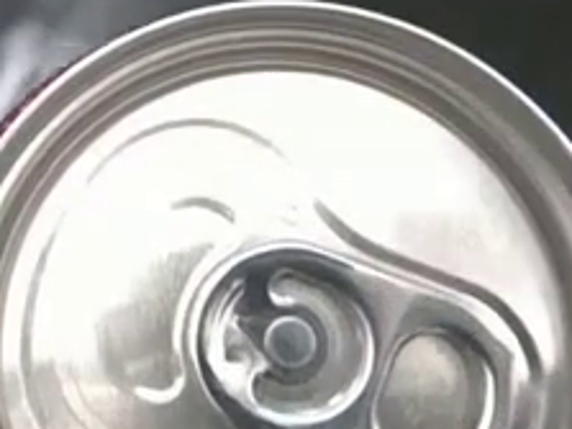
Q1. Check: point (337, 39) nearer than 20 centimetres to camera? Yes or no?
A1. yes

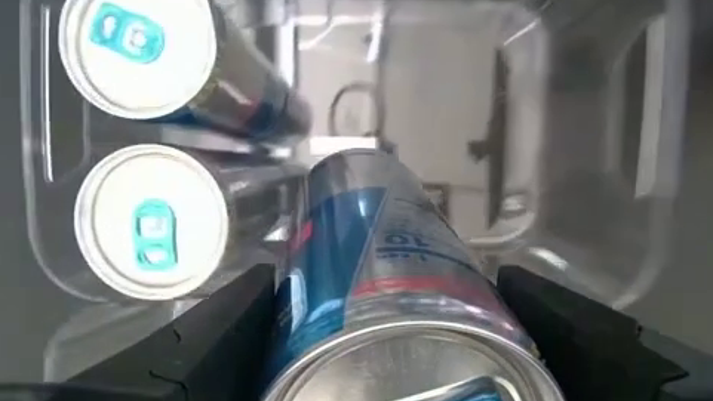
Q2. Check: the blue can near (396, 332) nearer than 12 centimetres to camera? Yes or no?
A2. yes

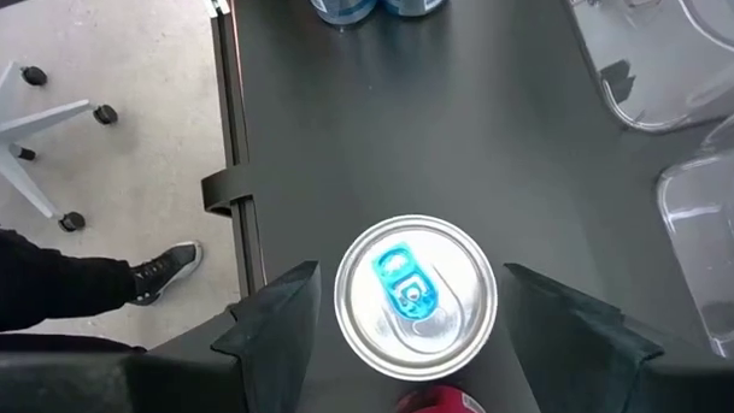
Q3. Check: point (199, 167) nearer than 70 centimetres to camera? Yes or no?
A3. no

